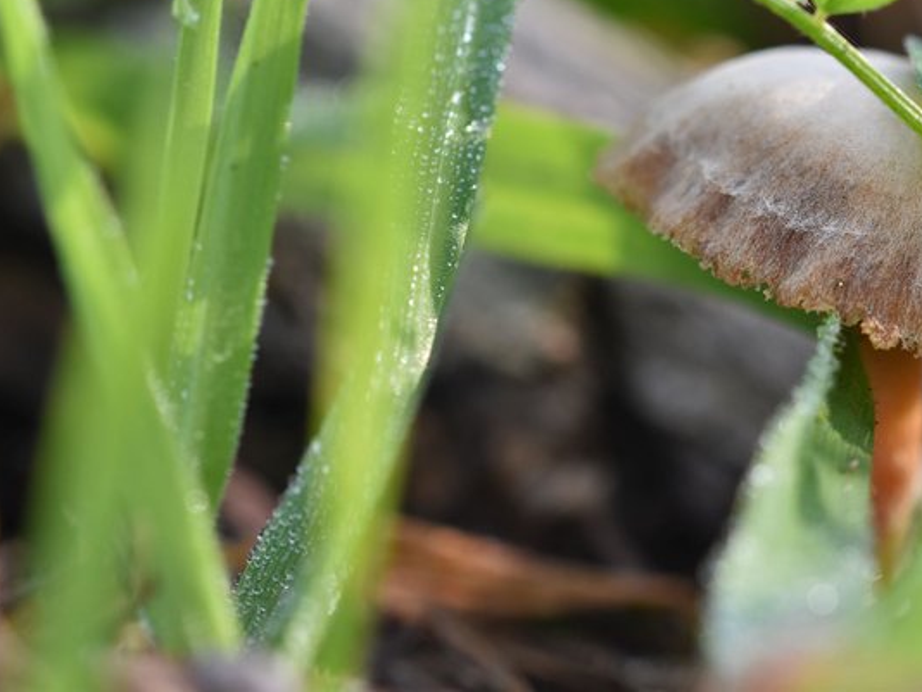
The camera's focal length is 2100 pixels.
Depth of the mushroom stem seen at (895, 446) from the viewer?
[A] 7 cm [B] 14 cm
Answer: B
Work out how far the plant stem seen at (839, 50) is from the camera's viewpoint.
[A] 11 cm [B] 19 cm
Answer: A
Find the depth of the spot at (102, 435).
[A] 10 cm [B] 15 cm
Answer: A
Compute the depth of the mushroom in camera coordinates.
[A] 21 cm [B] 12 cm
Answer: B
